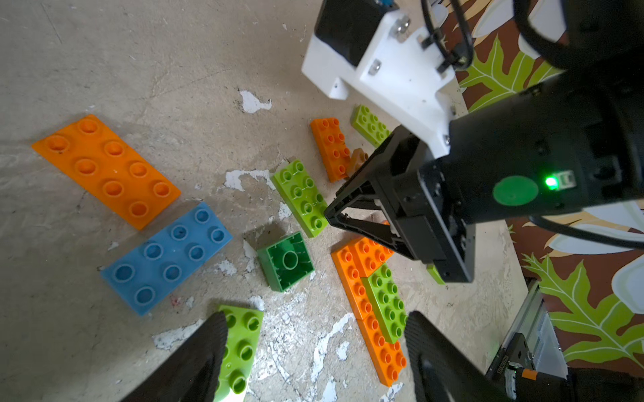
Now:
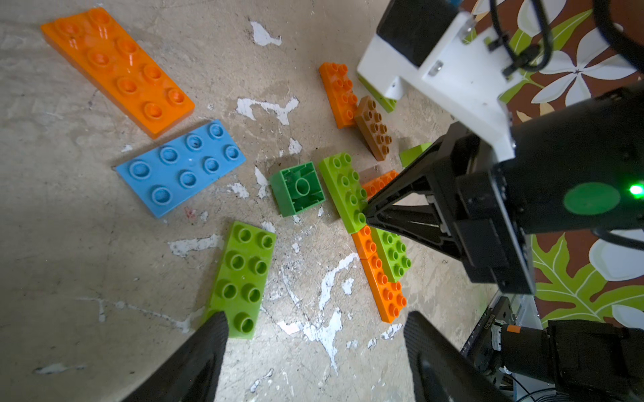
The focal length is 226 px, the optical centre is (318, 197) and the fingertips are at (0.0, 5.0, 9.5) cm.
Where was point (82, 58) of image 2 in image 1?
[70, 168]
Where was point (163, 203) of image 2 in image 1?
[146, 303]
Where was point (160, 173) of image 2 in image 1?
[143, 271]
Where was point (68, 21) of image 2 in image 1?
[57, 136]
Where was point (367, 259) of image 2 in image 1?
[363, 319]
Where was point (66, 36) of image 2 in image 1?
[54, 152]
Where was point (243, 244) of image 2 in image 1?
[228, 330]
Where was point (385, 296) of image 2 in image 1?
[382, 359]
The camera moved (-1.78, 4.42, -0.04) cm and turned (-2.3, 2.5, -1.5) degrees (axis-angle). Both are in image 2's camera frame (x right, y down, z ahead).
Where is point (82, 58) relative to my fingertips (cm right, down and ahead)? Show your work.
Same point in image 1: (70, 168)
Lens distortion: small
Without the rotation = (70, 168) rotated by (2.3, -2.5, 1.5) degrees = (46, 150)
Disparity in y = 150 - 58 = 92 px
Pixels from centre = 150 - 197 = -47 px
Depth = (focal length * move down - pixels from centre * move ahead) / disparity = (226 * 4.42 - (-47) * (-0.04)) / 92 = (998.92 - 1.88) / 92 = 997.04 / 92 = 10.8 cm
Right of the camera ≈ -11.4 cm
Down from the camera ≈ -6.3 cm
From the fingertips = (right, down, depth) - fingertips = (-11.4, -6.3, 10.8) - (0.0, 5.0, 9.5) = (-11.4, -11.3, 1.3) cm
Would the fingertips close on that exact spot? no
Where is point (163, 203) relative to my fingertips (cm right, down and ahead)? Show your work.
Same point in image 1: (146, 303)
Lens distortion: small
Without the rotation = (146, 303) rotated by (2.3, -2.5, 1.5) degrees = (130, 291)
Disparity in y = 291 - 203 = 88 px
Pixels from centre = 291 - 197 = 94 px
Depth = (focal length * move down - pixels from centre * move ahead) / disparity = (226 * 4.42 - 94 * (-0.04)) / 88 = (998.92 - (-3.76)) / 88 = 1002.68 / 88 = 11.4 cm
Right of the camera = (x - centre x) * depth / focal length = (163 - 318) * 11.4 / 226 = -7.8 cm
Down from the camera = (y - centre y) * depth / focal length = (203 - 197) * 11.4 / 226 = 0.3 cm
From the fingertips = (right, down, depth) - fingertips = (-7.8, 0.3, 11.4) - (0.0, 5.0, 9.5) = (-7.8, -4.7, 1.9) cm
Would the fingertips close on that exact spot? no
